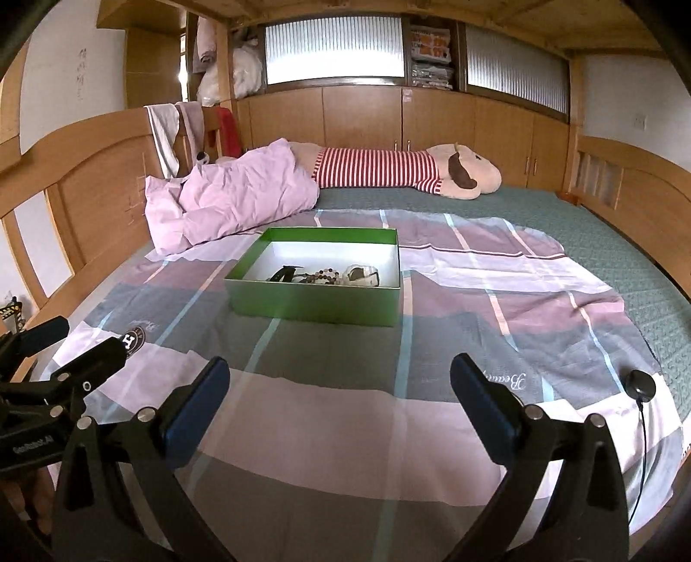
(1) Can you tell how far the spot at 302,450 is from the camera, in inches?
Solution: The depth is 9.5 inches.
(2) Is the spot at 182,409 in excess of 5 inches from the lens? Return a boolean.
Solution: False
(3) Now determine: the spot at 530,314 or the spot at 433,248, which is farther from the camera?
Solution: I think the spot at 433,248.
(4) Quick one: depth of the spot at 385,116, in inches?
Solution: Looks like 42.9 inches.
(5) Which is closest to the camera between the spot at 266,97 and the spot at 357,355?
Solution: The spot at 357,355 is closer.
